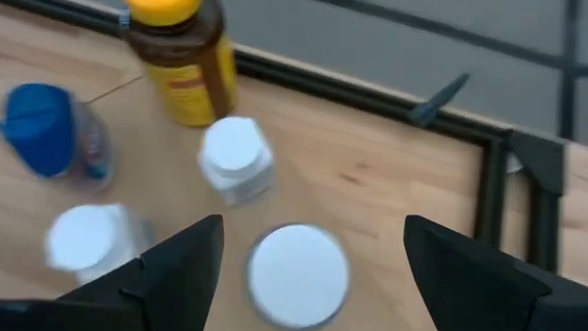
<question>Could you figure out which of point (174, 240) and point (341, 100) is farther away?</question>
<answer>point (341, 100)</answer>
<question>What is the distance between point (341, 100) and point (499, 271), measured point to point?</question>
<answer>327 mm</answer>
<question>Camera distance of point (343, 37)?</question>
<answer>1567 mm</answer>
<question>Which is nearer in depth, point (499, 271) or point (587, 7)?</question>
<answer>point (499, 271)</answer>
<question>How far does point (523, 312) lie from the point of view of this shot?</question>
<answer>62 mm</answer>
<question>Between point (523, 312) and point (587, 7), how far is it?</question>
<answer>2392 mm</answer>
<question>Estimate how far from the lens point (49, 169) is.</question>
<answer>224 mm</answer>
